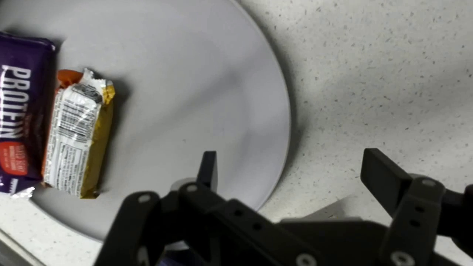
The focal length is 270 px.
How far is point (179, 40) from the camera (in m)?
0.210
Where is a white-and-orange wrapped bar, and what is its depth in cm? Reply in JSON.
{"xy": [74, 136], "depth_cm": 21.5}
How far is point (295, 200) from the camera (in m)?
0.264
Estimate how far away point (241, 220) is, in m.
0.086
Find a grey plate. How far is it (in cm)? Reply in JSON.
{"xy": [185, 74], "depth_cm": 22.0}
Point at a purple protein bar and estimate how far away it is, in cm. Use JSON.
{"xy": [22, 51], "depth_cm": 20.3}
